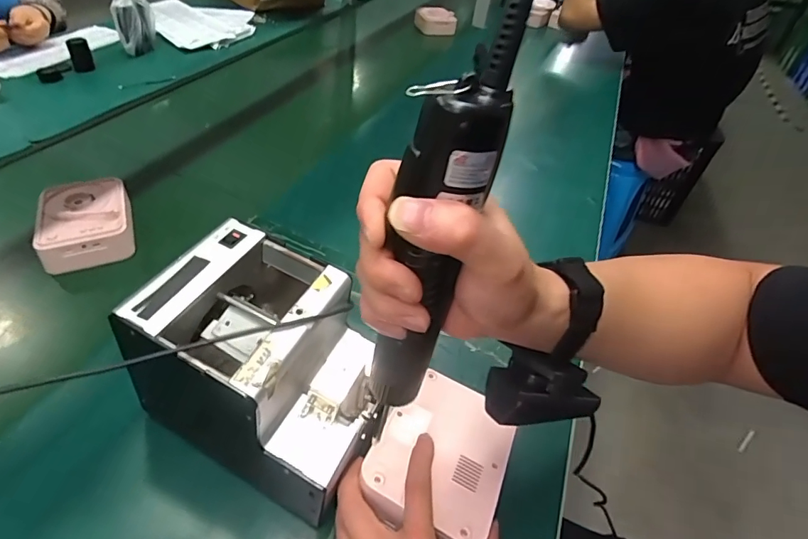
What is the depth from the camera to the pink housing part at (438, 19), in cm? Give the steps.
Opposite edges: (414, 21), (457, 21)
Actual span across the line of sight ≈ 13.2 cm
Apparent span = 457 - 414 = 43 px
Focal length ≈ 460 px
Depth = focal length * actual span / apparent span = 460 * 13.2 / 43 = 141.2 cm
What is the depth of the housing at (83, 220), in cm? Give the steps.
Opposite edges: (32, 239), (135, 239)
Actual span across the line of sight ≈ 13.0 cm
Apparent span = 135 - 32 = 103 px
Depth = focal length * actual span / apparent span = 460 * 13.0 / 103 = 58.1 cm
